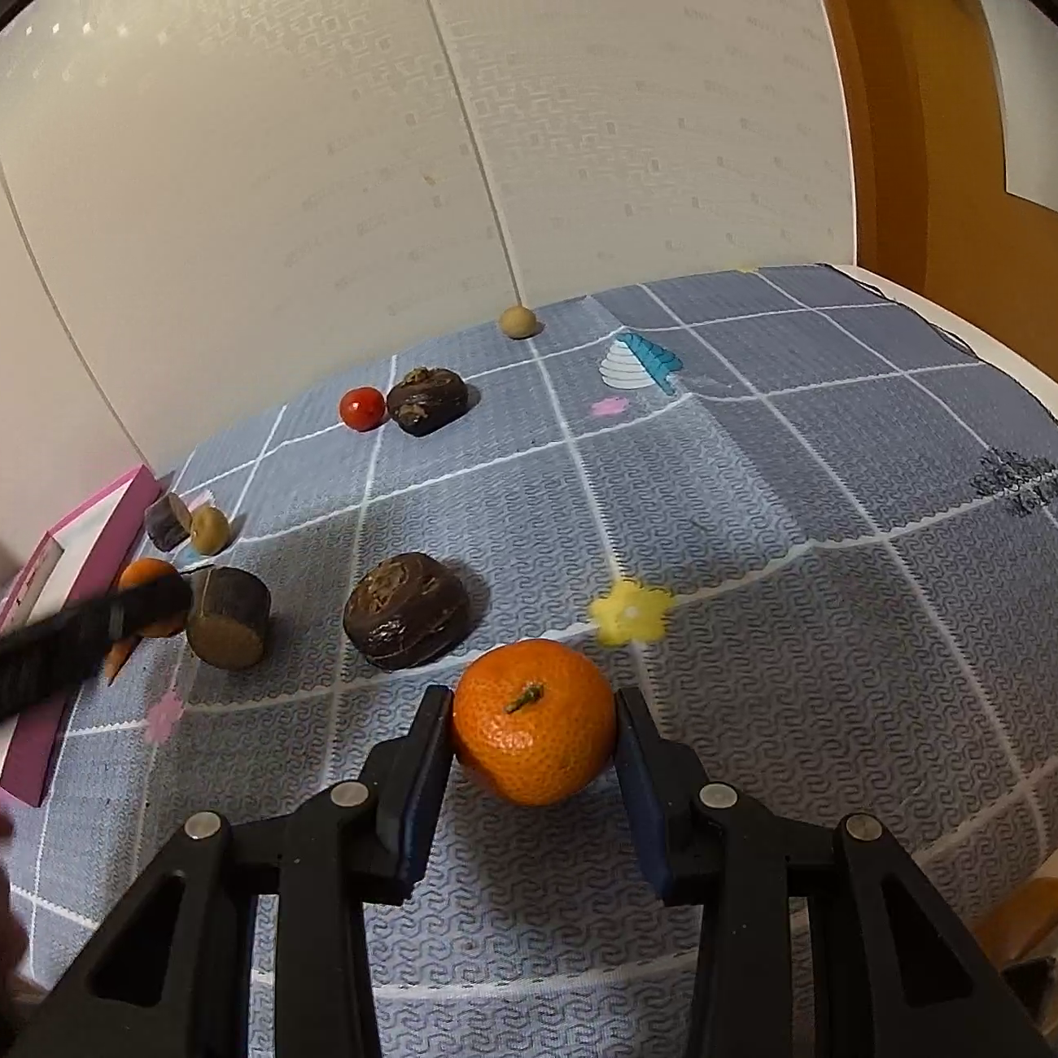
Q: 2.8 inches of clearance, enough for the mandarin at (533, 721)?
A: Yes.
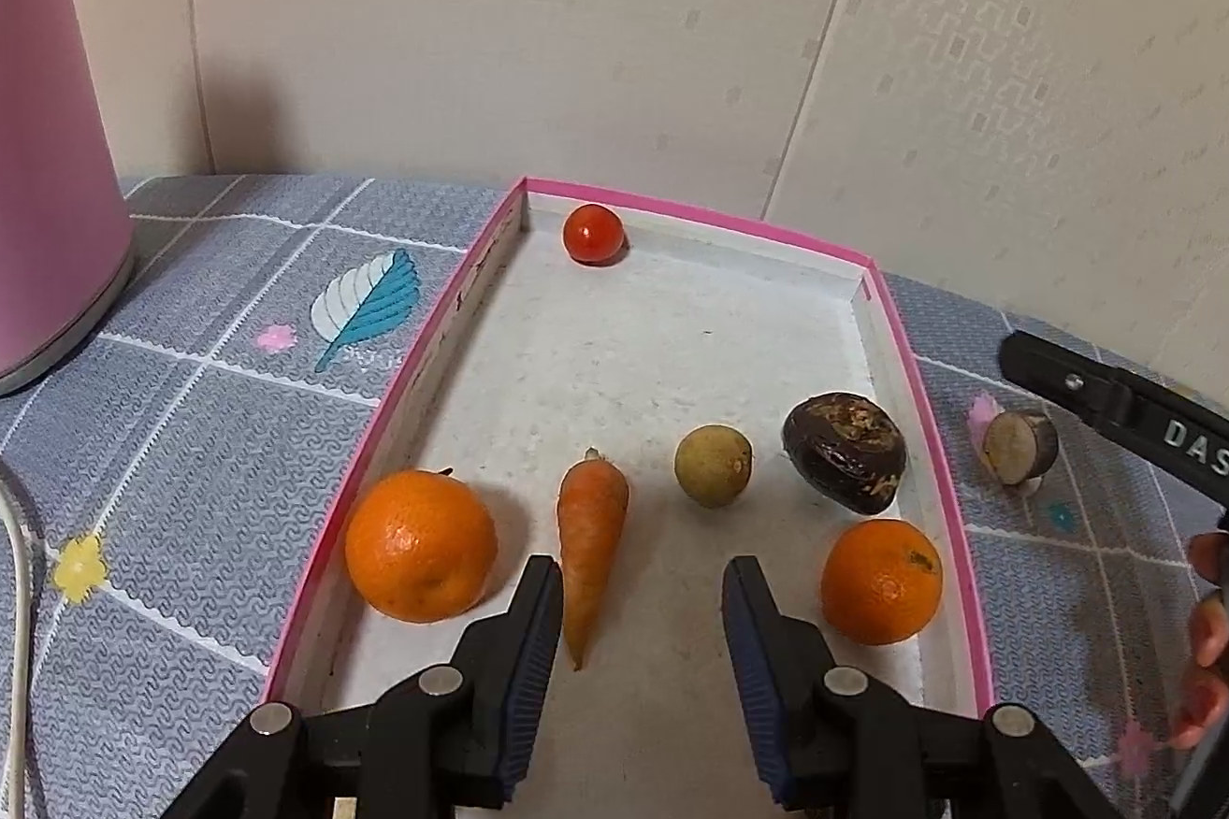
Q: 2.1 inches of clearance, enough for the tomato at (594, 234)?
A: Yes.
